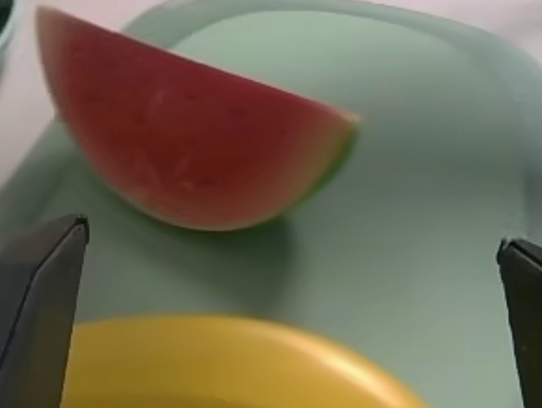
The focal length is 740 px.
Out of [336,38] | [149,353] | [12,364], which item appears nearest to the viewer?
[12,364]

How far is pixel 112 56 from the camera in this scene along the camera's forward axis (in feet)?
0.829

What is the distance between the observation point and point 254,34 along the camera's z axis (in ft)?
1.241

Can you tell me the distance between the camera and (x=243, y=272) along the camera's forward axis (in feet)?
0.886

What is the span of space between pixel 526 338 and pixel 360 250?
0.162 meters

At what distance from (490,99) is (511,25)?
0.228 feet

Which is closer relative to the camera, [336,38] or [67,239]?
[67,239]

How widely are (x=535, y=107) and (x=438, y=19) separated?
0.261 ft

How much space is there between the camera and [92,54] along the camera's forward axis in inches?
10.11

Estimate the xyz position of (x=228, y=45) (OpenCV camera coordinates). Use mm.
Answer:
(-22, -79, 371)

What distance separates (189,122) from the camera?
0.794ft

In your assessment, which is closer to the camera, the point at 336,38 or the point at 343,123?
the point at 343,123

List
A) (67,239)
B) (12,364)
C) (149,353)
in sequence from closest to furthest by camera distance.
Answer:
(12,364) → (67,239) → (149,353)

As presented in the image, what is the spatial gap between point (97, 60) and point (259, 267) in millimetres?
94

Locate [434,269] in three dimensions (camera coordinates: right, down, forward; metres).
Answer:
(0.060, 0.024, 0.275)

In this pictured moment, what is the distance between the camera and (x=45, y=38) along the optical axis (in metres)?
0.271

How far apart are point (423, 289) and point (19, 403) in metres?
0.199

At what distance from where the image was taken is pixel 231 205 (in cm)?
25.0

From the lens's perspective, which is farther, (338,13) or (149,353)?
(338,13)

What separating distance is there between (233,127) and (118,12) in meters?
0.191

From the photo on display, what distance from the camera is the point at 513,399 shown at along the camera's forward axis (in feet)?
0.781

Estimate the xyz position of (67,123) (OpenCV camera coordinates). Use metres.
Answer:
(-0.076, -0.030, 0.272)

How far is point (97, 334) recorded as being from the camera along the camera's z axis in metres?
0.210
